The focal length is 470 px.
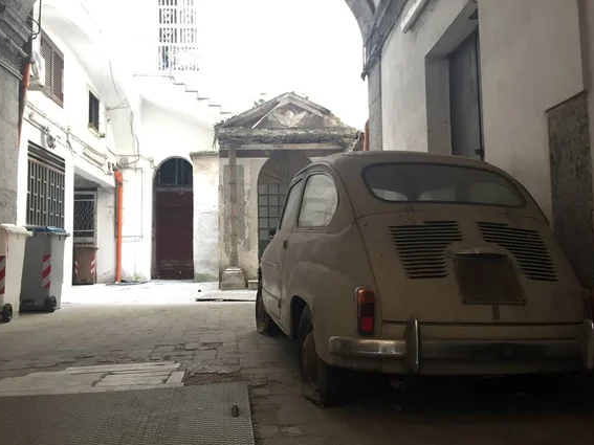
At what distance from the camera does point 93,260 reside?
47.8 ft

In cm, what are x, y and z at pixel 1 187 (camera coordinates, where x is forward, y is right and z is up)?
(748, -471, 55)

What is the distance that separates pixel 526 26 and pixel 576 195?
62.1 inches

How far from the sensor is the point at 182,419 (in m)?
2.78

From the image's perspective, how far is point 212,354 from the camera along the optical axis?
4497 millimetres

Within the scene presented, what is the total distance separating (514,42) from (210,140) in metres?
13.3

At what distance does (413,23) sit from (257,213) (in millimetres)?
7598

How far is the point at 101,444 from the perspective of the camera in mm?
2472

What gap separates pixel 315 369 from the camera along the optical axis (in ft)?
10.0

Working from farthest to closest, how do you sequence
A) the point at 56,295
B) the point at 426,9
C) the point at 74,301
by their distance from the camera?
the point at 74,301, the point at 56,295, the point at 426,9

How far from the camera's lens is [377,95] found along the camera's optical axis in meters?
8.67

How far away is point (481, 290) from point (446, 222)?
1.60 feet

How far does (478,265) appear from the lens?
272 cm

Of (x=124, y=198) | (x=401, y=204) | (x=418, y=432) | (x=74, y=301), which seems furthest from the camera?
(x=124, y=198)

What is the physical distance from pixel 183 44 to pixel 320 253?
15.7 meters

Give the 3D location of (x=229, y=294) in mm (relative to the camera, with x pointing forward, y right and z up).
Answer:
(10690, -1530, -1651)

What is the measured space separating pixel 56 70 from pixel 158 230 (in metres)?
7.32

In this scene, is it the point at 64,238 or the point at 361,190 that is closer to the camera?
the point at 361,190

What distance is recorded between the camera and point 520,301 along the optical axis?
8.64 ft

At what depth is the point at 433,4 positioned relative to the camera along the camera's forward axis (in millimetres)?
5898

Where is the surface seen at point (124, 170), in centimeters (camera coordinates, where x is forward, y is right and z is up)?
(1559, -575, 175)

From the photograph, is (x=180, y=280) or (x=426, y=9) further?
(x=180, y=280)

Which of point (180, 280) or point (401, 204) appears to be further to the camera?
point (180, 280)
